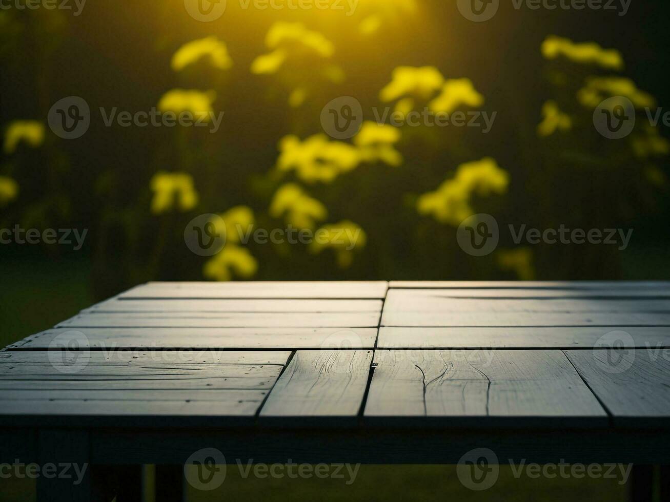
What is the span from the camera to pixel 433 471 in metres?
1.99

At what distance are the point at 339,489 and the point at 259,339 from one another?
2.92ft

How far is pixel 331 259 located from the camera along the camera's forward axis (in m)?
3.04

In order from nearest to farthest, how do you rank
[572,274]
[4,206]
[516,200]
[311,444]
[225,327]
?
1. [311,444]
2. [225,327]
3. [572,274]
4. [516,200]
5. [4,206]

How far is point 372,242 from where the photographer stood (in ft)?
10.0

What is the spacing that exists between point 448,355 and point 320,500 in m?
0.96

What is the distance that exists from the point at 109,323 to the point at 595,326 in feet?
2.92

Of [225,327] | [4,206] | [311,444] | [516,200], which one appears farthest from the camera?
[4,206]

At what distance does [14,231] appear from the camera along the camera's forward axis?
13.3 ft

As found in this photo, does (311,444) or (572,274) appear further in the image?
(572,274)

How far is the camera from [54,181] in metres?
3.49

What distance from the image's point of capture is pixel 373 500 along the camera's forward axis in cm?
179

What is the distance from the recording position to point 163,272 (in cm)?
308

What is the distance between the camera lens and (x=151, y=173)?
3.16 metres

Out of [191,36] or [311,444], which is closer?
[311,444]

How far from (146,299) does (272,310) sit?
0.33 metres

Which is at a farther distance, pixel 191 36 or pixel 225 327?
pixel 191 36

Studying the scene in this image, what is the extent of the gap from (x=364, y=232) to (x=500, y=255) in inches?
22.6

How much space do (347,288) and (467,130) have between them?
1950 mm

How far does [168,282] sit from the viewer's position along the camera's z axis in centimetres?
189

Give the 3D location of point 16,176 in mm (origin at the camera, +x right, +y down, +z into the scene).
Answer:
(-1750, -409, 3781)

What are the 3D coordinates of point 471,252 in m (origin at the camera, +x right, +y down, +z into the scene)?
(0.58, 0.01, 2.91)

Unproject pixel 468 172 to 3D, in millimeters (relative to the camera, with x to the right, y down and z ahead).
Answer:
(530, -312, 2729)
